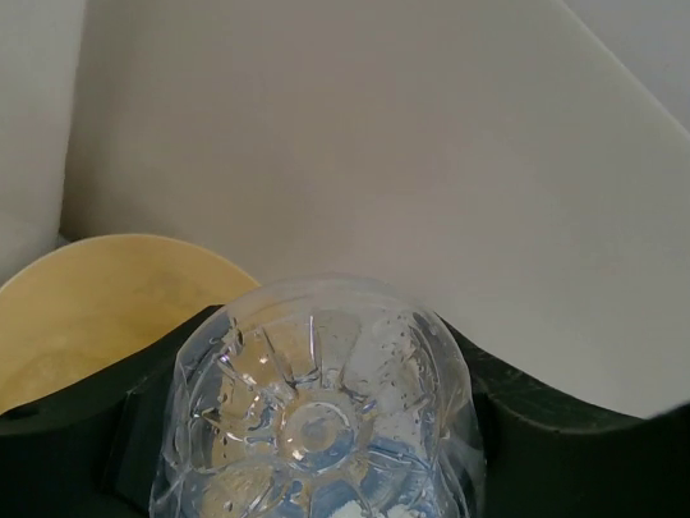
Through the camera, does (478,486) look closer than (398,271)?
Yes

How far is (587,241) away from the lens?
407 millimetres

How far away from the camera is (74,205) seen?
0.589 m

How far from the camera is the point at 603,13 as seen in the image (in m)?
0.325

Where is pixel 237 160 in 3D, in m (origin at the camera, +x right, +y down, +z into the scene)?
(-0.101, -0.092, 0.468)

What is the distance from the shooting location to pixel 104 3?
41.5cm

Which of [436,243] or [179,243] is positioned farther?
[436,243]

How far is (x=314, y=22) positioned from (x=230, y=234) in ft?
0.785

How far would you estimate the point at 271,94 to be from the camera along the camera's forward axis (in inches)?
16.34

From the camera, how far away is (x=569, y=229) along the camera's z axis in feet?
1.332

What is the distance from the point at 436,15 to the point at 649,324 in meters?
0.312

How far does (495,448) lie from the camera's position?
0.070m

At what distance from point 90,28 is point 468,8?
325 millimetres

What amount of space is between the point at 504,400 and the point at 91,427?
0.197 ft

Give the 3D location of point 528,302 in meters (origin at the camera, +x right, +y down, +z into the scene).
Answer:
(0.167, 0.040, 0.456)

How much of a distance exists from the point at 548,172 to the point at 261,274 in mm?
309

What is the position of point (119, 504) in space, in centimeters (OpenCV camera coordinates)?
(-3.5, 3.8, 7.5)

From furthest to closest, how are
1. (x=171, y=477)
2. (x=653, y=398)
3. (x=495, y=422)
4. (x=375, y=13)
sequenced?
(x=653, y=398) → (x=375, y=13) → (x=171, y=477) → (x=495, y=422)

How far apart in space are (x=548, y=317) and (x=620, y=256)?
0.086 meters

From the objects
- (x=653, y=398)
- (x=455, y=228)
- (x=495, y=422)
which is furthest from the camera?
(x=653, y=398)

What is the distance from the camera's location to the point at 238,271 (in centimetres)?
40.6

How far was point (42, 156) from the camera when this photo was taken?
1.525 feet

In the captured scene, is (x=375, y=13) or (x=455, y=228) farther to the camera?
(x=455, y=228)
